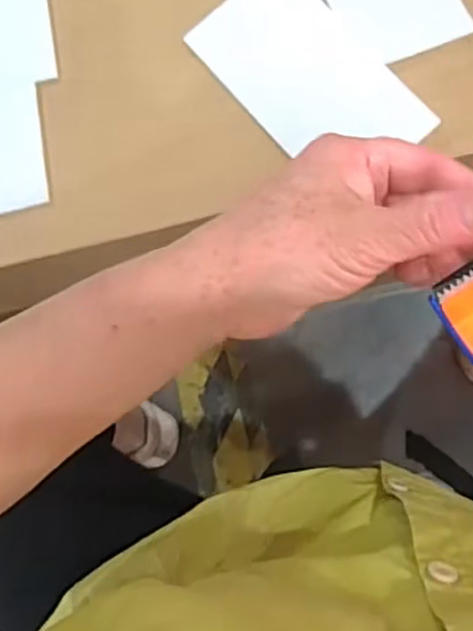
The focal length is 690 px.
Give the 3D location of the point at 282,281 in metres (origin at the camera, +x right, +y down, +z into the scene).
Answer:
(0.016, -0.013, 0.241)

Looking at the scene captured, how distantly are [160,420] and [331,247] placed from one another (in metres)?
0.662

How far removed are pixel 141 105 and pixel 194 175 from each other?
0.056m

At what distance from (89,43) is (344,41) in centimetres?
15.7

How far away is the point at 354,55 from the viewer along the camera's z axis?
0.381 m

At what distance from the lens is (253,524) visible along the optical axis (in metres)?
0.402

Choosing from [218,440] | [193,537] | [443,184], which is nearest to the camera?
[443,184]

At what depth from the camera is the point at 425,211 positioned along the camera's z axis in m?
0.231

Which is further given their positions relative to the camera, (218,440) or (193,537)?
(218,440)

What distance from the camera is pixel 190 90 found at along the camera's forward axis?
400 mm

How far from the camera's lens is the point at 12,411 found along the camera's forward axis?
0.251 metres

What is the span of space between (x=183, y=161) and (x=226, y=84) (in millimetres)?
52

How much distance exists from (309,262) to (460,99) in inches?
8.09

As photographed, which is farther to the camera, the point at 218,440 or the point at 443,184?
the point at 218,440

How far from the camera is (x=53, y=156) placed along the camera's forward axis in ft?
1.321

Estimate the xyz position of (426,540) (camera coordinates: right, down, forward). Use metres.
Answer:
(0.084, 0.095, 0.316)

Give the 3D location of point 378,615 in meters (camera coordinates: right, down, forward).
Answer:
(0.053, 0.106, 0.271)

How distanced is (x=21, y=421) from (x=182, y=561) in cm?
18.9

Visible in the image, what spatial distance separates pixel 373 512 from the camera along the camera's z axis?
366 mm

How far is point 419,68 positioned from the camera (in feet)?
1.250

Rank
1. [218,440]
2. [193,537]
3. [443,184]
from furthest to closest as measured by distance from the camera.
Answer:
[218,440] → [193,537] → [443,184]

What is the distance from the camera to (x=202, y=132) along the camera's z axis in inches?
15.55
